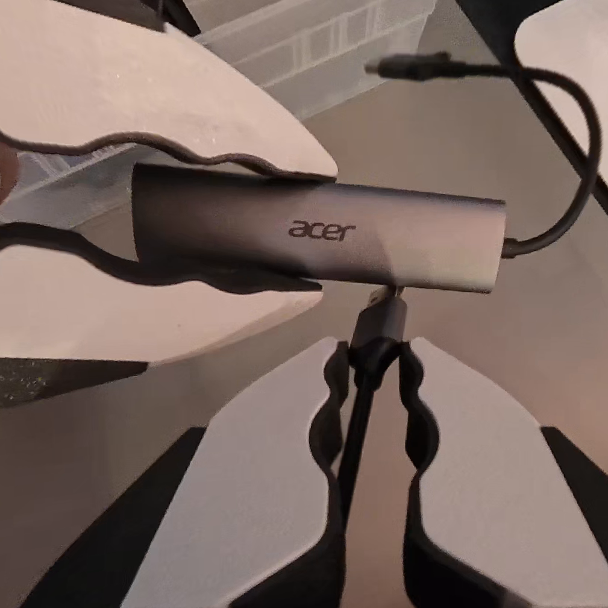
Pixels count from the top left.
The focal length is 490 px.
- I need to know which is nearer the camera, point <431, 434> or point <540, 384>.
- point <431, 434>
- Which sits closer to the camera, point <478, 125> or point <114, 419>, in this frame?
- point <114, 419>
- How far away does point <601, 47> sit from the point where this was shot?
- 35.5 cm
- Identify the one closer to the camera: point <111, 299> or point <201, 261>.
- point <111, 299>
- How much is the distance from point <431, 434> to point <540, 384>?
- 23.5 cm
